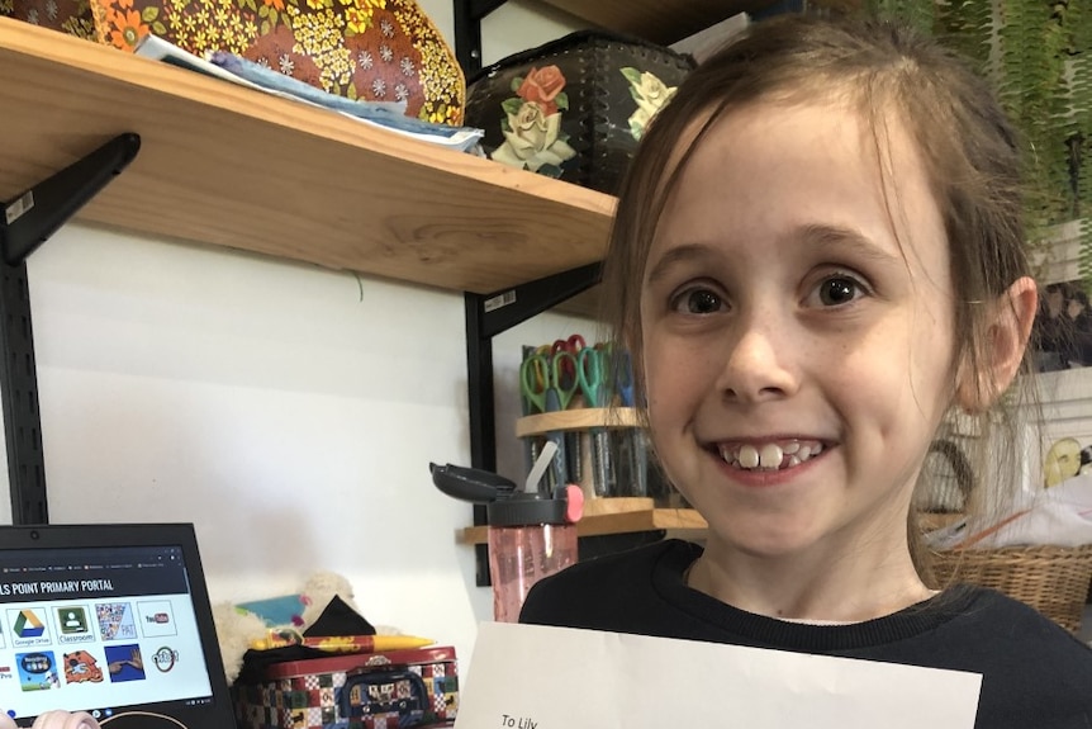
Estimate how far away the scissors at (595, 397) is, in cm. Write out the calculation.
Opposite edges: (594, 345), (599, 496)
Real size across the line of sight ≈ 16.2 cm
Size in the image = √((599 − 594)² + (496 − 345)²) = 151 px
Focal length ≈ 970 px
Distance = focal length × real size ÷ size in the image = 970 × 16.2 ÷ 151 = 104.1 cm
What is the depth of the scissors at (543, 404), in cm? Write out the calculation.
Opposite edges: (545, 345), (548, 488)
Real size across the line of sight ≈ 15.8 cm
Size in the image = √((548 − 545)² + (488 − 345)²) = 143 px
Distance = focal length × real size ÷ size in the image = 970 × 15.8 ÷ 143 = 107.2 cm
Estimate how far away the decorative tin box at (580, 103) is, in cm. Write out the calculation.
Opposite edges: (468, 80), (645, 130)
Real size across the line of sight ≈ 18.4 cm
Size in the image = √((645 − 468)² + (130 − 80)²) = 184 px
Distance = focal length × real size ÷ size in the image = 970 × 18.4 ÷ 184 = 97.0 cm
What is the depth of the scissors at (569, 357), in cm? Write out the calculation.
Opposite edges: (573, 334), (573, 380)
Real size across the line of sight ≈ 5.2 cm
Size in the image = 380 − 334 = 46 px
Distance = focal length × real size ÷ size in the image = 970 × 5.2 ÷ 46 = 109.7 cm
